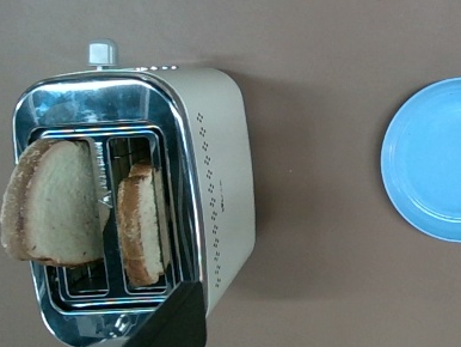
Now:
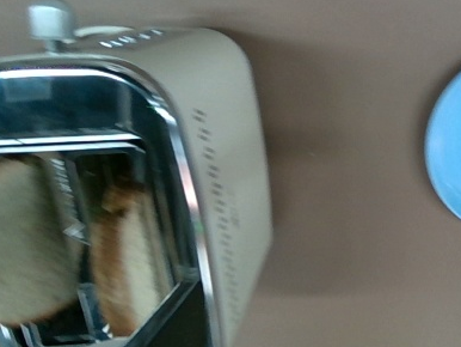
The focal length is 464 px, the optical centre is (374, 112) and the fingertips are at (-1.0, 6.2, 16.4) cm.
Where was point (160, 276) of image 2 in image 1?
[162, 234]
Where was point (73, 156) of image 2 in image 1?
[110, 140]
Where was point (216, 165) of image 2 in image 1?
[210, 156]
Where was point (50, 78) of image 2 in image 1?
[99, 84]
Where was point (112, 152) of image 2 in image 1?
[138, 136]
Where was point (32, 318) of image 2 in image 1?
[67, 263]
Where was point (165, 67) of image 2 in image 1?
[179, 82]
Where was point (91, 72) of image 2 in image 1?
[128, 81]
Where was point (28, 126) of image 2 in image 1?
[81, 117]
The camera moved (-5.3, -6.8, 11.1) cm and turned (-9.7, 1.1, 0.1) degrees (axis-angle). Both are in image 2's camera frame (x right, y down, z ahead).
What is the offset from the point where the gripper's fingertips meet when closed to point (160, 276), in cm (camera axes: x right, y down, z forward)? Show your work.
Match in image 1: (162, 234)
Lens distortion: small
Corrected for the turn = (162, 234) rotated by (9.7, -1.1, -0.1) degrees = (158, 154)
Shift in y = 154 - 276 = -122 px
Pixels from centre = 154 - 112 = 42 px
Depth = (focal length * move down - pixels from centre * move ahead) / shift = (464 * (-6.8) - 42 * 11.1) / (-122) = (-3155.2 - 466.2) / (-122) = -3621.4 / (-122) = 29.7 cm
Right of the camera ~ -13.9 cm
Down from the camera ~ 10.6 cm
Offset = (right, down, depth) - fingertips = (-13.9, 10.6, 29.7) - (-1.0, 6.2, 16.4) = (-12.9, 4.4, 13.3) cm
Between the fingers? no
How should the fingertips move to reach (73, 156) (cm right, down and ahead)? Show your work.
Match in image 1: (110, 140)
Lens distortion: small
Corrected for the turn = (110, 140) rotated by (9.7, -1.1, -0.1) degrees = (97, 62)
Shift in y = 62 - 156 = -94 px
Pixels from centre = 62 - 112 = -50 px
Depth = (focal length * move down - pixels from centre * move ahead) / shift = (464 * (-6.8) - (-50) * 11.1) / (-94) = (-3155.2 - (-555)) / (-94) = -2600.2 / (-94) = 27.7 cm
Right of the camera ~ -18.2 cm
Down from the camera ~ 2.6 cm
Offset = (right, down, depth) - fingertips = (-18.2, 2.6, 27.7) - (-1.0, 6.2, 16.4) = (-17.2, -3.6, 11.3) cm
Between the fingers? no
